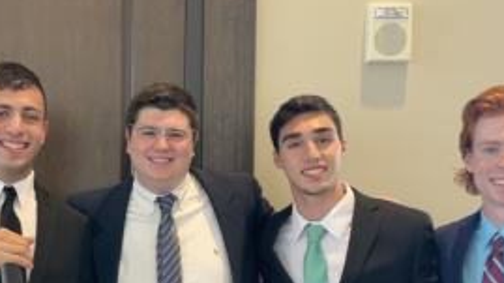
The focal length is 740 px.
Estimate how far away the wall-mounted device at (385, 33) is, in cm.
224.4
